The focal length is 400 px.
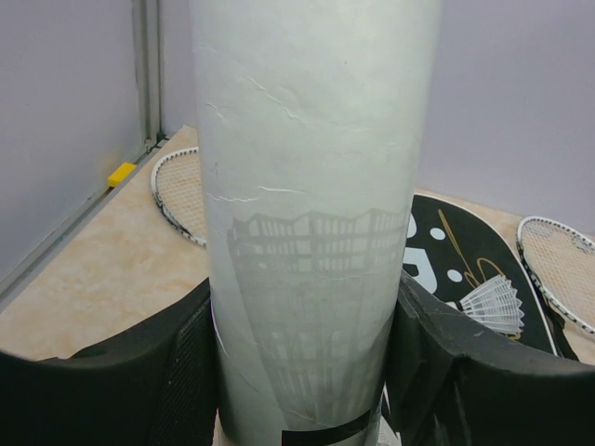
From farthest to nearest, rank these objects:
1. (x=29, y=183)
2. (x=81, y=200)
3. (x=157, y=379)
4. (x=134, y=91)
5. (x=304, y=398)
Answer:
(x=134, y=91), (x=81, y=200), (x=29, y=183), (x=304, y=398), (x=157, y=379)

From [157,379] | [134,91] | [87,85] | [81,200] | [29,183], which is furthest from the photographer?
[134,91]

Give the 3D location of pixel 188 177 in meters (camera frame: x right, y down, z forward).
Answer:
(-0.154, -0.065, 0.572)

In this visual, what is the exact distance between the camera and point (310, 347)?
9.3 cm

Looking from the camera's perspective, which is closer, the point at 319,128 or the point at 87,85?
the point at 319,128

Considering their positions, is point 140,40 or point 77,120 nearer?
point 77,120

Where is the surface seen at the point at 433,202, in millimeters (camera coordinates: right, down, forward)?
(205, -31, 597)

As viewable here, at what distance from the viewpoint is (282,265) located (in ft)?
0.286

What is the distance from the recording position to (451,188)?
0.663 metres

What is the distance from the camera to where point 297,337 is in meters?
0.092

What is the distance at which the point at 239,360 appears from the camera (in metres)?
0.101

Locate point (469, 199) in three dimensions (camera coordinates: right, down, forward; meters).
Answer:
(0.292, -0.040, 0.670)

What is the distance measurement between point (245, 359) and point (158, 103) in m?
0.639

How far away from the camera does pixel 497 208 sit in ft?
2.197

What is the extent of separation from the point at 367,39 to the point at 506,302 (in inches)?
16.03

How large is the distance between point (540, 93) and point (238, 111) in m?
0.611

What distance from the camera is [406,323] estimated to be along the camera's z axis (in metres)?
0.093

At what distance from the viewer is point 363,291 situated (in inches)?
3.62

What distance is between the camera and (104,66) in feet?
1.725

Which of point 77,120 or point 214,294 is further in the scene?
point 77,120

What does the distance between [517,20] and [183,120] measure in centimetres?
51.2

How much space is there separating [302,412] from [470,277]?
45.7 cm

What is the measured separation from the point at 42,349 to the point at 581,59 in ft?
2.295
